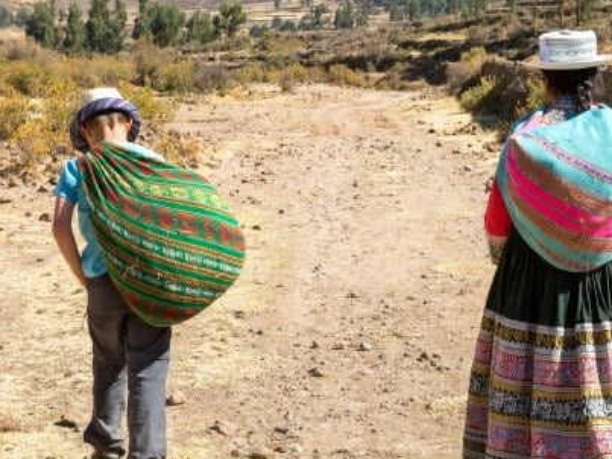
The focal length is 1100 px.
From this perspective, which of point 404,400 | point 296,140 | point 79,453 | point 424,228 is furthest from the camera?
point 296,140

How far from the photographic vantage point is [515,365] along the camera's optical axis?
405 centimetres

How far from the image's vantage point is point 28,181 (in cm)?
1338

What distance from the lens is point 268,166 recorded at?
16.0 metres

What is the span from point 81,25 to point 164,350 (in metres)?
78.2

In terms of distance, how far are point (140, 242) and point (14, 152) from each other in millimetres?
11998

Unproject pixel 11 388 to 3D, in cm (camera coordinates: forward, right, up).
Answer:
(625, -164, -89)

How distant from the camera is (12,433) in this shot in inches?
210

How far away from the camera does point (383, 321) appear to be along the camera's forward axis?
7.68m

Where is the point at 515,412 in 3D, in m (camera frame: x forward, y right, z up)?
(4.05, 0.78, -0.68)

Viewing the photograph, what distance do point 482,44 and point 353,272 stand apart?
45254mm

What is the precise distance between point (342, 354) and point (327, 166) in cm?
944

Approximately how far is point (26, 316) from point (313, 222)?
4.27m

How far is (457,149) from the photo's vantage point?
17.7m

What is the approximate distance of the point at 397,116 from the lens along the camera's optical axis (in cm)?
2537

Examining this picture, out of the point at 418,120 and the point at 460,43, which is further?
the point at 460,43

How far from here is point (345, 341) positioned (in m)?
7.18

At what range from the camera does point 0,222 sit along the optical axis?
11.2m

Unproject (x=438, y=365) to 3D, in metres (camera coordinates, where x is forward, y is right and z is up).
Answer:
(6.61, 0.80, -0.82)

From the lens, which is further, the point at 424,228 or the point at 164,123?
the point at 164,123

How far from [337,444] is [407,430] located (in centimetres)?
40

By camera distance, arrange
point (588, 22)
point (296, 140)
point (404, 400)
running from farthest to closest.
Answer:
point (588, 22) → point (296, 140) → point (404, 400)
